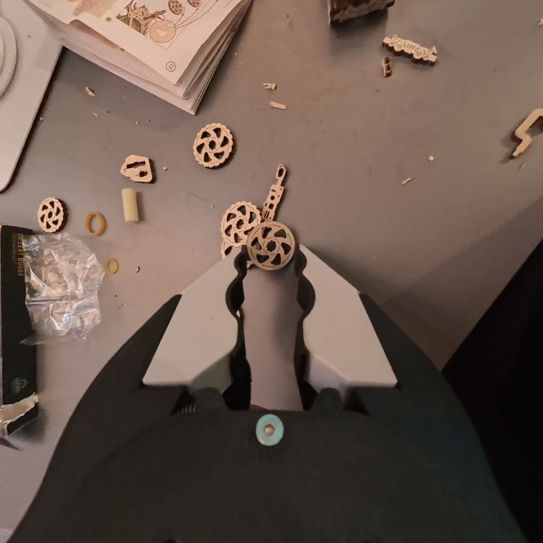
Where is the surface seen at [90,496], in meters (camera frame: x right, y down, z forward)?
(-0.032, 0.040, 0.040)

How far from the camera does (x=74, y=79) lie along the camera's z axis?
0.206 metres

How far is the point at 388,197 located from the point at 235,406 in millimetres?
175

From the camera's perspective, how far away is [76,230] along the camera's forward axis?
0.674ft

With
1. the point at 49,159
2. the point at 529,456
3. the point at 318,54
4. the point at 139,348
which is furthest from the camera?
the point at 49,159

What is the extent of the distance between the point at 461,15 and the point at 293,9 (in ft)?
0.333

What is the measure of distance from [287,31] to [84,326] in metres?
0.268

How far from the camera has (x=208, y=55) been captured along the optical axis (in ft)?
0.523

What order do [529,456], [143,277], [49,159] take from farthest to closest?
[49,159] → [143,277] → [529,456]

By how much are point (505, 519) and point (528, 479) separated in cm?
13.6

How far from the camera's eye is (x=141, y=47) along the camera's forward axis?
5.95 inches

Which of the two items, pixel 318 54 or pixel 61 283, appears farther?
pixel 61 283

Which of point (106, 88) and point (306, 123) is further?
point (106, 88)

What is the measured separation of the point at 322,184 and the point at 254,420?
0.458ft

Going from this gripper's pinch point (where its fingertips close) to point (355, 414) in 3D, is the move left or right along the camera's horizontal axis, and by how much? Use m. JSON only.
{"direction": "right", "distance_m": 0.019}

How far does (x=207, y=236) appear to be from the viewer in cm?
17.2

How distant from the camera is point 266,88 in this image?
0.523 ft

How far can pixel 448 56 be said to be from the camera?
0.131 m

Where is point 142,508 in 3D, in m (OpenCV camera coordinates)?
(-0.022, 0.041, 0.039)

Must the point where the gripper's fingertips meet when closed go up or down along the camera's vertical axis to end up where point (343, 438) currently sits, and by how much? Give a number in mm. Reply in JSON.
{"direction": "down", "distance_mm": 50}

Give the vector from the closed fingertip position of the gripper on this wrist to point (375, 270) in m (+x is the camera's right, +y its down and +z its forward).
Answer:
(0.064, 0.015, -0.010)

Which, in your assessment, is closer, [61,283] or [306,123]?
[306,123]

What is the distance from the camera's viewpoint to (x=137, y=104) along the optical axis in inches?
7.41

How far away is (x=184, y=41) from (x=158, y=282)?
0.167 meters

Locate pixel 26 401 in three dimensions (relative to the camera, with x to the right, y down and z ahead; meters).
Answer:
(-0.226, 0.120, 0.210)

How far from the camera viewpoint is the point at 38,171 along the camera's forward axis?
0.713 feet

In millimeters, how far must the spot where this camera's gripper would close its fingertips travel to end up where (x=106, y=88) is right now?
206
